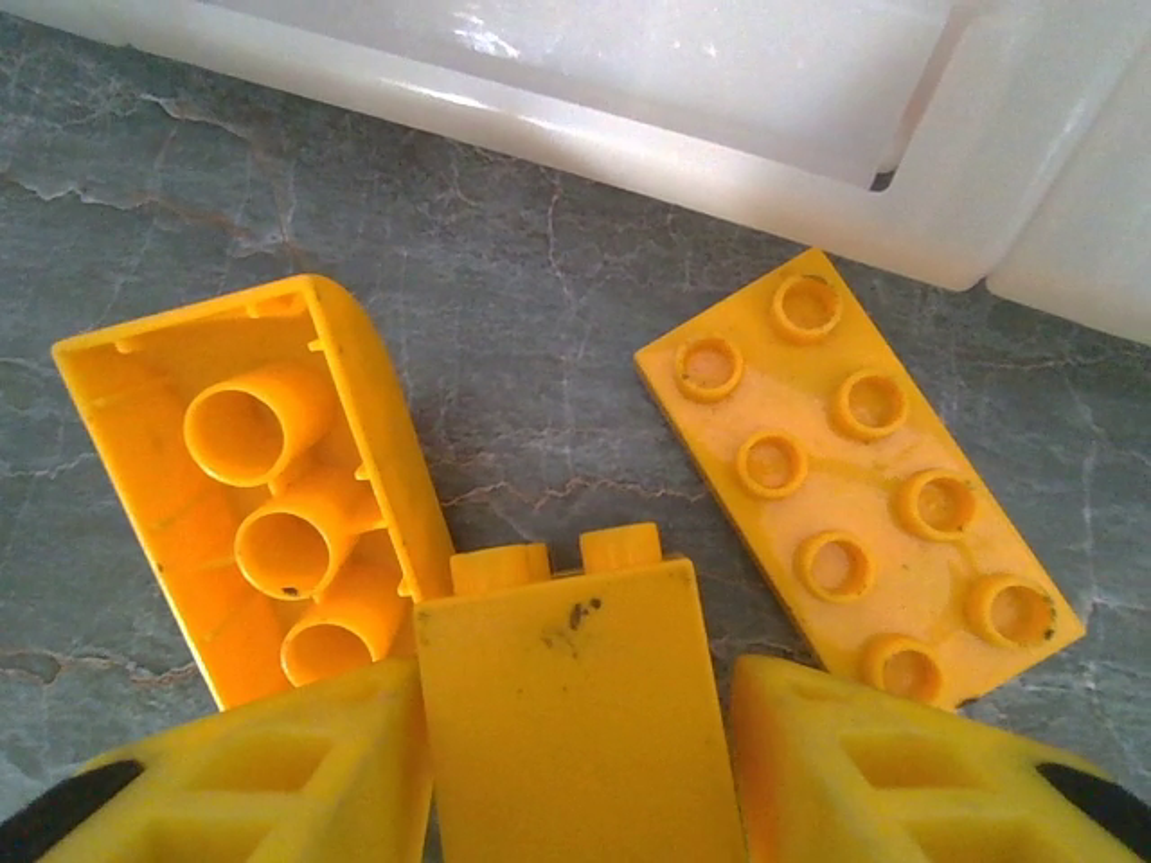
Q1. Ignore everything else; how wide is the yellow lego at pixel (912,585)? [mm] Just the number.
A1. 31

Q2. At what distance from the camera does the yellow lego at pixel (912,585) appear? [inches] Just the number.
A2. 3.7

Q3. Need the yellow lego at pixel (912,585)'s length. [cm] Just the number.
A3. 6.3

